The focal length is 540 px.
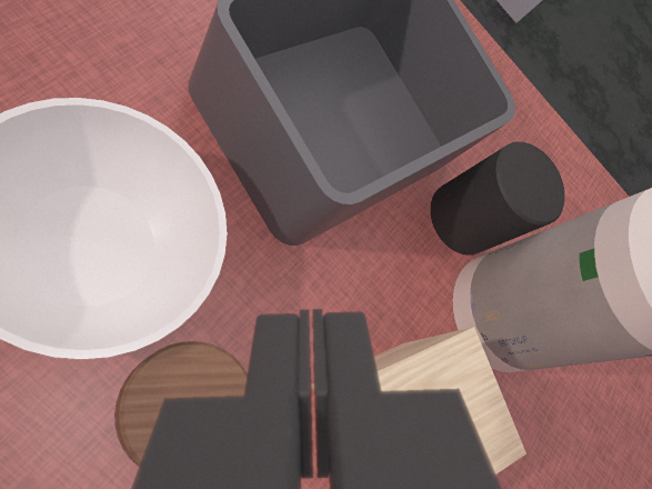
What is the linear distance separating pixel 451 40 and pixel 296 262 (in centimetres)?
14.6

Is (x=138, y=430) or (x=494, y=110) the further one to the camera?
(x=494, y=110)

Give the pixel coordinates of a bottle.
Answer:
[581, 288]

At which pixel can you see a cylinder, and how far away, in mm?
(172,379), 206 mm

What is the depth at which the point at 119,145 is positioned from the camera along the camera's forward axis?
8.96 inches

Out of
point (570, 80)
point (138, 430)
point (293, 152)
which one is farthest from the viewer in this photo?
point (570, 80)

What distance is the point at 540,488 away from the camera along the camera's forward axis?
0.956 ft

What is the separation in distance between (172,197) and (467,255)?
0.561 feet

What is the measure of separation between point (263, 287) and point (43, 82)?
5.27 inches

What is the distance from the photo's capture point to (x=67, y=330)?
0.664ft

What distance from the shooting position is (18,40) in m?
0.242

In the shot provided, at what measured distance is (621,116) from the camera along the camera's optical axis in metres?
1.514

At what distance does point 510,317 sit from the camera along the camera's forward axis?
0.865ft

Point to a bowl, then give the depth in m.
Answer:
(88, 228), 0.227 m

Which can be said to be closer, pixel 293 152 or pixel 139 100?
pixel 293 152

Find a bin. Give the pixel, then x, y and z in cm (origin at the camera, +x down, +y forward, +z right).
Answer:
(341,96), at (-8.4, 30.7, 0.9)

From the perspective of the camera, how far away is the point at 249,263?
0.257m

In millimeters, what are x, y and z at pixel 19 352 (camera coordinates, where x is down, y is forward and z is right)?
(42, 207, -118)

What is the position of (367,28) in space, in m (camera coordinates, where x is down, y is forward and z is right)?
(-0.131, 0.331, 0.025)

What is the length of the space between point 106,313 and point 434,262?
0.175 m

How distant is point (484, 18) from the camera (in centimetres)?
137.8
